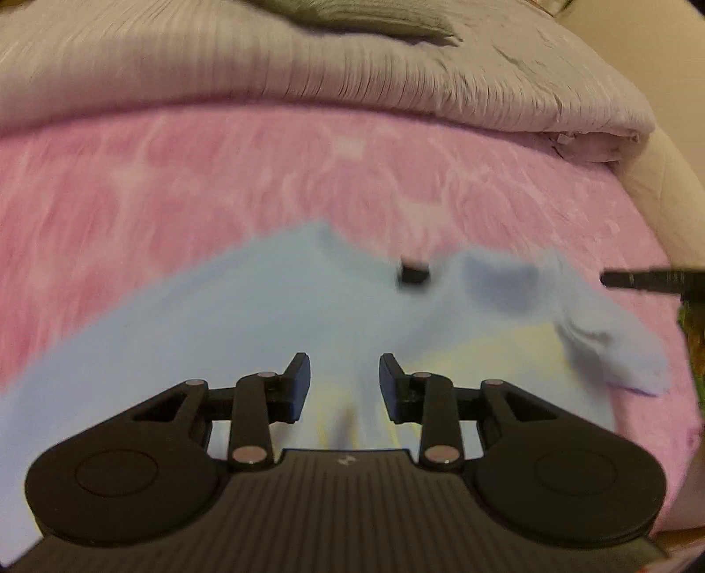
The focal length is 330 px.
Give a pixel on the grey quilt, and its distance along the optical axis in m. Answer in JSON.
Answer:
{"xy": [309, 75], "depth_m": 0.381}

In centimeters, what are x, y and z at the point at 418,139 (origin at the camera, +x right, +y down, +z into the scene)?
(10.9, -22.0, 46.2)

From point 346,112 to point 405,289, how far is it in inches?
11.37

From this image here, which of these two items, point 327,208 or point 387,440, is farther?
point 327,208

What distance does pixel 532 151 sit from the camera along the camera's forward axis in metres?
0.600

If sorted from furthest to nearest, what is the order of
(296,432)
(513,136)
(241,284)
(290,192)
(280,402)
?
(513,136), (290,192), (241,284), (296,432), (280,402)

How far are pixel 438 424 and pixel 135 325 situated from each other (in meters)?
0.246

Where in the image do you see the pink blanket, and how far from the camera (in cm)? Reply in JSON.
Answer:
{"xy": [176, 176], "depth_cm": 30.3}

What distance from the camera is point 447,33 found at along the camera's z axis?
51.5 cm

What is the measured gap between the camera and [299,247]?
0.308 m

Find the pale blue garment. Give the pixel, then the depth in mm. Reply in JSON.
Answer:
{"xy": [265, 318], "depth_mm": 255}

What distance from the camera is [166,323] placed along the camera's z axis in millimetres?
234

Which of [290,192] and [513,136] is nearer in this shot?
[290,192]

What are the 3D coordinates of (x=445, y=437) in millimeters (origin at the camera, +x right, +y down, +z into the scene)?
(23, 35, 68)

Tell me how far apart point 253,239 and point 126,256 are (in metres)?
0.123

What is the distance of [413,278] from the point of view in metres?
0.320

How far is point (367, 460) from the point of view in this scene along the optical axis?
61 mm

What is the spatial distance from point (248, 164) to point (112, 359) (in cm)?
24.5

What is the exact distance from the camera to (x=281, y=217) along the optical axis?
12.56 inches

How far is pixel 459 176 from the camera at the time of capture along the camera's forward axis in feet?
1.475
